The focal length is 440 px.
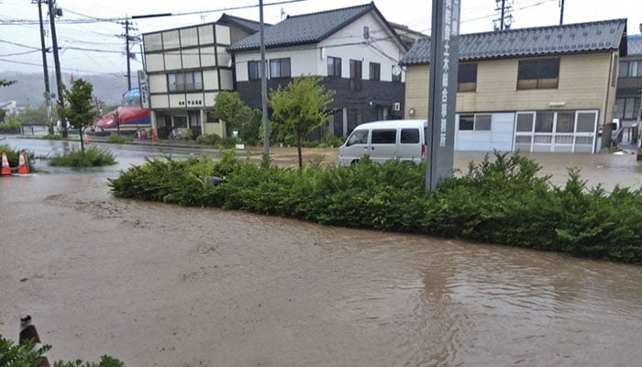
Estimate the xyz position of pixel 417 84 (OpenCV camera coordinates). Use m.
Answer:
(5.23, -5.33, 23.91)

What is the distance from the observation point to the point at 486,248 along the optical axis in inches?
255

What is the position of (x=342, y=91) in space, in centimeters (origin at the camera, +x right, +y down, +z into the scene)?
(135, -578, 2773)

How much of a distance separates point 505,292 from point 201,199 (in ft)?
22.4

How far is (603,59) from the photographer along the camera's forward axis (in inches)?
782

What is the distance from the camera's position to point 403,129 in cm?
1361

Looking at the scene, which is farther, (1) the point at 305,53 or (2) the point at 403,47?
(2) the point at 403,47

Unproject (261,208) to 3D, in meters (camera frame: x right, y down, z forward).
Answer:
(-1.18, 0.51, 8.85)

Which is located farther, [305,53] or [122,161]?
[305,53]

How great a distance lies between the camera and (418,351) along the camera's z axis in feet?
12.3

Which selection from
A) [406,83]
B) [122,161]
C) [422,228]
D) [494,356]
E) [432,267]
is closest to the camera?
[494,356]

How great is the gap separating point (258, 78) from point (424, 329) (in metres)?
26.6

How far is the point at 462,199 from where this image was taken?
22.6ft

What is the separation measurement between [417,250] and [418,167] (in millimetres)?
2702

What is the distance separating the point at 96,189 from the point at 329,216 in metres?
7.64

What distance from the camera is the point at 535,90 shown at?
70.4 feet

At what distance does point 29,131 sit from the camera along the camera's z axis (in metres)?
52.7

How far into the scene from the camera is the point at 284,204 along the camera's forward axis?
27.8 feet

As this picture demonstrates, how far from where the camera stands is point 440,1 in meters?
7.36

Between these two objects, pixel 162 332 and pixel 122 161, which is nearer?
pixel 162 332

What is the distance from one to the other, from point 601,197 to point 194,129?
30327 millimetres

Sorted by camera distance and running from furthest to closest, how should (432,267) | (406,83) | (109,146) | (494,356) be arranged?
1. (109,146)
2. (406,83)
3. (432,267)
4. (494,356)

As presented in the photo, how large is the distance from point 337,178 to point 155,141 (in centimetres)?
2823
